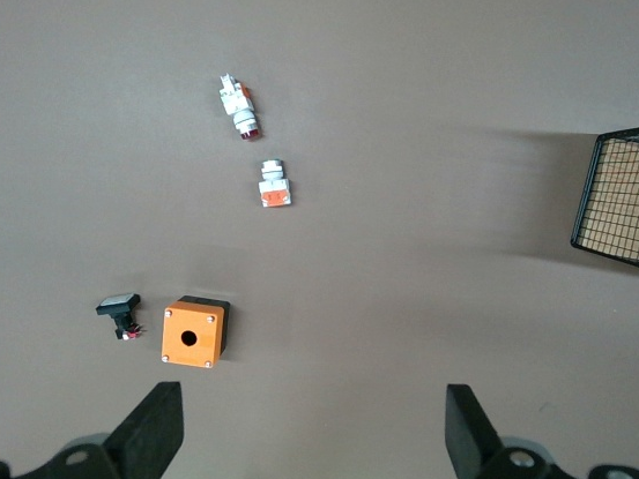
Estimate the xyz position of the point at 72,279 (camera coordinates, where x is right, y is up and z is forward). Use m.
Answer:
(-0.364, -0.060, 0.675)

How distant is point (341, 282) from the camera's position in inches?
25.44

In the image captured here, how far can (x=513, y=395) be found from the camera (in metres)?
0.65

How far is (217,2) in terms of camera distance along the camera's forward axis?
60.5 cm

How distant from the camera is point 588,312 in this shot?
62.6 centimetres

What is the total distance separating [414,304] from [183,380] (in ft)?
1.20

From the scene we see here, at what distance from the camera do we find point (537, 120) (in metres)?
0.59

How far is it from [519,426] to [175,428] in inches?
25.83

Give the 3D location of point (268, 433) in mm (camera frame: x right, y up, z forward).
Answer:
(-77, -298, 688)

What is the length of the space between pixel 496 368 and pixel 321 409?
26.8 centimetres

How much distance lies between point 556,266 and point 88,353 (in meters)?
0.70

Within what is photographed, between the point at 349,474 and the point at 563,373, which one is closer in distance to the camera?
the point at 563,373

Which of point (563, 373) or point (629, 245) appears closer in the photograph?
point (629, 245)

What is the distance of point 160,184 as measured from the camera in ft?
2.12

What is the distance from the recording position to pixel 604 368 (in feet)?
2.09

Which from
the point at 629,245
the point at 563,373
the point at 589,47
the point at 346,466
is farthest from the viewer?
the point at 346,466

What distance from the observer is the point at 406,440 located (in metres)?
0.67

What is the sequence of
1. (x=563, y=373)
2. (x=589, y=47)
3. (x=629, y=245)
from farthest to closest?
(x=563, y=373) > (x=589, y=47) > (x=629, y=245)

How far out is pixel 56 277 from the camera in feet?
2.22

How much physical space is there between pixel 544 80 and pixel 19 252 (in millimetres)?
785

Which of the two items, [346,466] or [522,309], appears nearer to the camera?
[522,309]

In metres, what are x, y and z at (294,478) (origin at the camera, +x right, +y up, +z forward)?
(-0.039, -0.373, 0.696)

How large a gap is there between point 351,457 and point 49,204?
0.58 meters
